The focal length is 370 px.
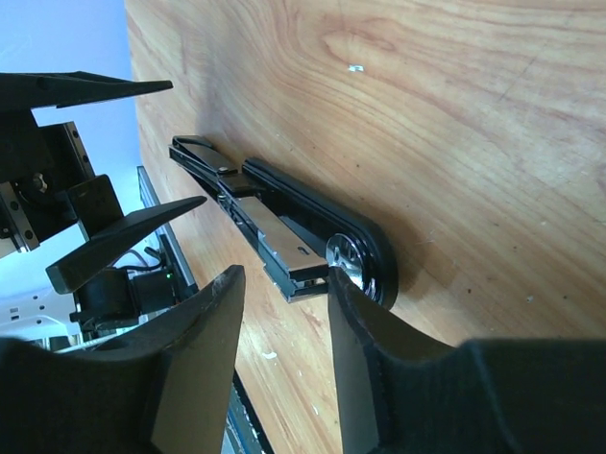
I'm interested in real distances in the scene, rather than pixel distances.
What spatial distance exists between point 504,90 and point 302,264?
0.091m

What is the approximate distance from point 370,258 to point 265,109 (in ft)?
0.438

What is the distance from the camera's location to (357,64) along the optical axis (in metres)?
0.154

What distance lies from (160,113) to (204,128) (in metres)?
0.189

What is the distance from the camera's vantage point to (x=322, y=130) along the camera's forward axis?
18.6cm

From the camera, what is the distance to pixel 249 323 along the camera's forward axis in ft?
1.132

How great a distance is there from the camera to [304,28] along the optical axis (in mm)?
182

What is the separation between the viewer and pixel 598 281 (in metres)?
0.094

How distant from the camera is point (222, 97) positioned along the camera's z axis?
29.4cm

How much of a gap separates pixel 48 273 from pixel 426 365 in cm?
26.2

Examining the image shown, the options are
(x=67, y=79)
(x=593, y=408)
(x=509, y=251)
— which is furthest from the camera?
(x=67, y=79)

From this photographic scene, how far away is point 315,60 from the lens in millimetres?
179

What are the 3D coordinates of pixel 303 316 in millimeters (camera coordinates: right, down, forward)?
(1, 58, 244)

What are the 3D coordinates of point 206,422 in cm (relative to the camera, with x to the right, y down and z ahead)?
(-2.2, 4.6, 8.7)

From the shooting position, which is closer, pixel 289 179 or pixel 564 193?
pixel 564 193

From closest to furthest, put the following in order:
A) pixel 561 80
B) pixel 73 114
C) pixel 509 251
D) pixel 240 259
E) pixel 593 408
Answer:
pixel 593 408, pixel 561 80, pixel 509 251, pixel 240 259, pixel 73 114

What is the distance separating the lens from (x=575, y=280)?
0.099 m

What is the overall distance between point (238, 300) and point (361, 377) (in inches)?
2.76

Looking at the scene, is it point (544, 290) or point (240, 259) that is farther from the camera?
point (240, 259)

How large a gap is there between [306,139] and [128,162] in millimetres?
676

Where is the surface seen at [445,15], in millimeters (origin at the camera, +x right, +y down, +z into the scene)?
(45, -66, 116)

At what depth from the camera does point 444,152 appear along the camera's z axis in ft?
0.416

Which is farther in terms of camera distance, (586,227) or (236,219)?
(236,219)
